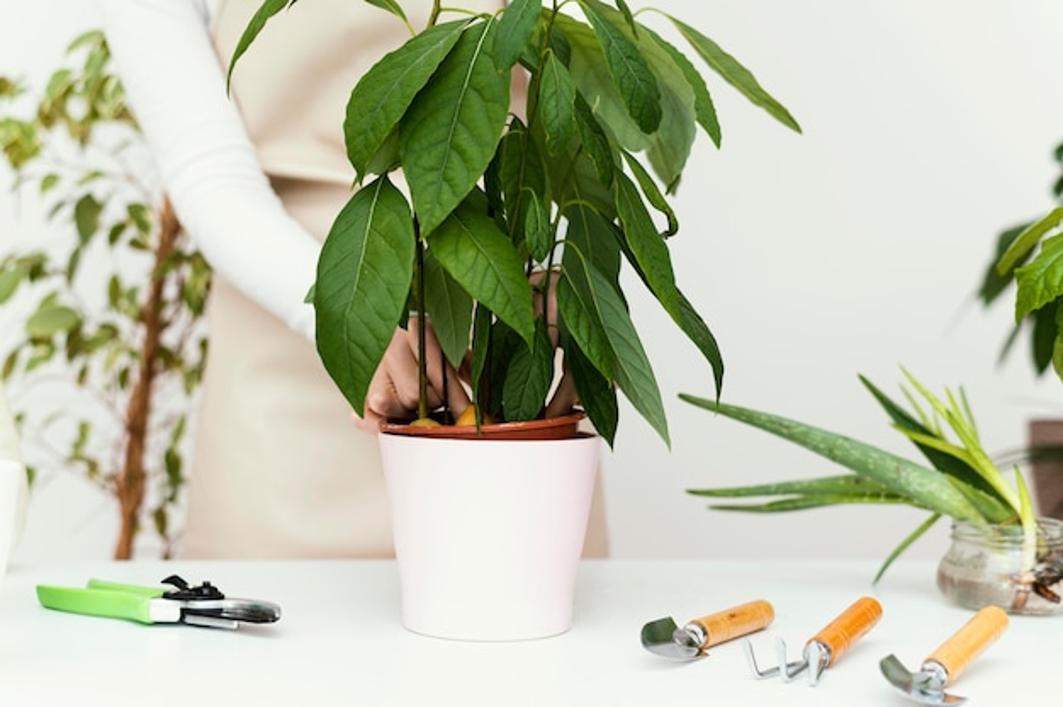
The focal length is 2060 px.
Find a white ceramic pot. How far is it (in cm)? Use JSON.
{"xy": [489, 532], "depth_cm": 154.5}
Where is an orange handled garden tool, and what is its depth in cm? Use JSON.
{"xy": [822, 643], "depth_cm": 148.2}
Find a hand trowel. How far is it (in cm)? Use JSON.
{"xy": [705, 631], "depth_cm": 152.4}
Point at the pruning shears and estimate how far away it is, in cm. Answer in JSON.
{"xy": [160, 604], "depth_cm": 157.9}
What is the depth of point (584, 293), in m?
1.52
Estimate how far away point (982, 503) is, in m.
1.78
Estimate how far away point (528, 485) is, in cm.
154.1
